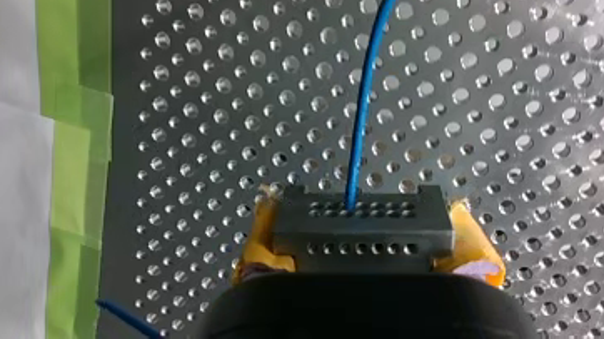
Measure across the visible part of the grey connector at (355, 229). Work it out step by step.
Actual size ≈ 4.3 cm
Endpoints: (269, 229), (451, 229)
Apparent size = 451 - 269 = 182 px
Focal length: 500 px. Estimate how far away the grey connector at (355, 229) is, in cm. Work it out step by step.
Distance from the camera = focal length × actual size / apparent size = 500 × 4.3 / 182 = 11.8 cm
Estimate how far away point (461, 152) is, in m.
0.293
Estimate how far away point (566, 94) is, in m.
0.274
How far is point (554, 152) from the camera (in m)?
0.284
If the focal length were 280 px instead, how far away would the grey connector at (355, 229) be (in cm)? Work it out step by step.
Distance from the camera = focal length × actual size / apparent size = 280 × 4.3 / 182 = 6.6 cm
